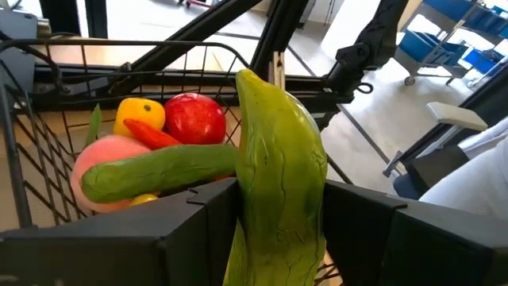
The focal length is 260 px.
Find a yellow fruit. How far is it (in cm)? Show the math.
Pixel: (139, 113)
Edge pixels: (116, 114), (163, 123)
Size in pixels = √((163 − 116)² + (123 − 114)²) = 48 px
Physical size ≈ 4.6 cm
Distance = focal length × physical size / size in pixels = 260 × 4.6 / 48 = 24.9 cm
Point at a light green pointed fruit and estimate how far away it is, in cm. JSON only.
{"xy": [278, 160], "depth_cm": 9.2}
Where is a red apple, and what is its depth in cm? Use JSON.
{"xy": [194, 118], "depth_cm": 28.3}
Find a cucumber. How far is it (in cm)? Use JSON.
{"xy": [159, 170], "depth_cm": 20.7}
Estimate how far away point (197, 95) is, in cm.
30.8
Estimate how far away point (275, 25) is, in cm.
37.9
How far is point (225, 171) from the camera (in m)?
0.26
